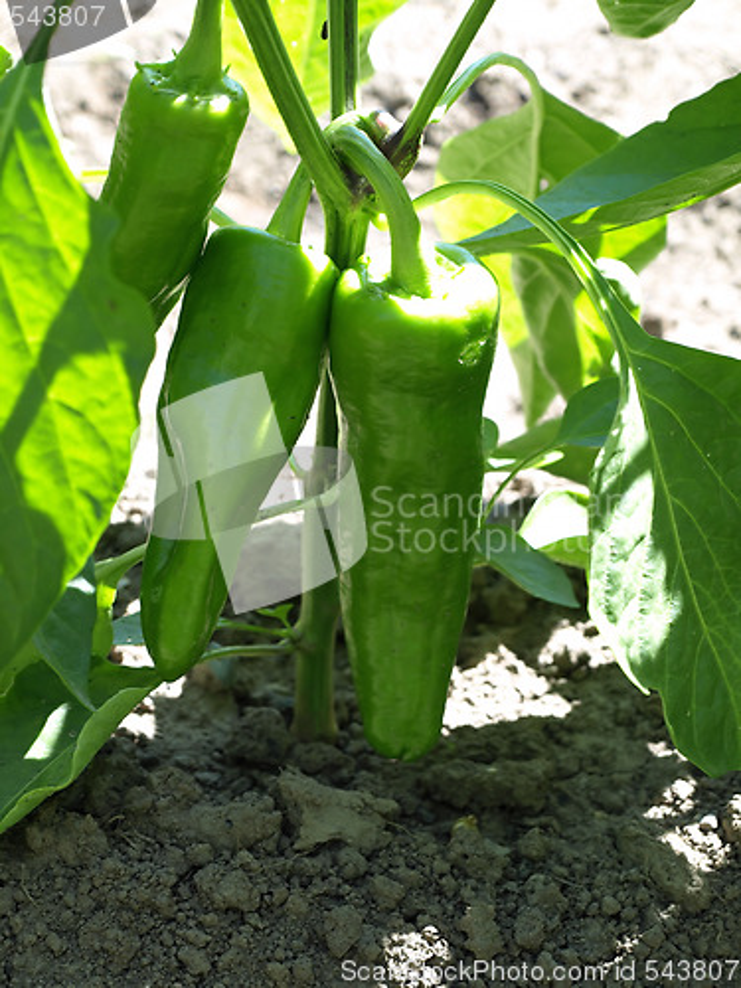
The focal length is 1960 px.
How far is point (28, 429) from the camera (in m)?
0.43
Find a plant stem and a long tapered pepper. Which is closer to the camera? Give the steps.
Plant stem: at (319, 607), depth ≈ 58.8 cm
Long tapered pepper: at (413, 465), depth ≈ 51.4 cm
Comparison: 51.4 < 58.8
Closer: long tapered pepper
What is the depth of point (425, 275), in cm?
50.0
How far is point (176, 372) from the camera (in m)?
0.51
